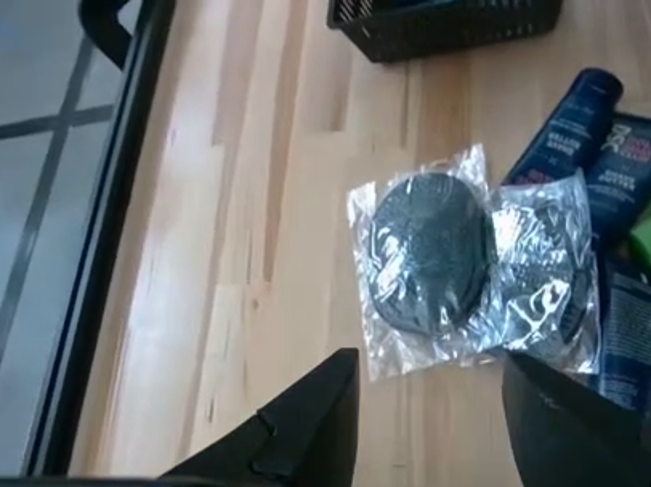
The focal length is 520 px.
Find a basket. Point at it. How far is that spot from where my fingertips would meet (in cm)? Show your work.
Where the fingertips would meet: pixel (432, 384), depth ≈ 11.0 cm
Basket: pixel (435, 26), depth ≈ 33.7 cm
Ahead = object depth − fingertip depth = 33.7 − 11.0 = 22.7 cm
Right of the fingertips ≈ 2.3 cm
Down from the fingertips ≈ -19.3 cm
Straight-line distance = √(ahead² + right² + down²) = √(22.7² + 2.3² + (-19.3)²) = 29.9 cm
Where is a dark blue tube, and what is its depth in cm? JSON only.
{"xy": [645, 143], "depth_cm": 29.1}
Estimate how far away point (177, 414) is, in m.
0.340
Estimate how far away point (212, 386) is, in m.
0.338
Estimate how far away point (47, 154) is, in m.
1.894
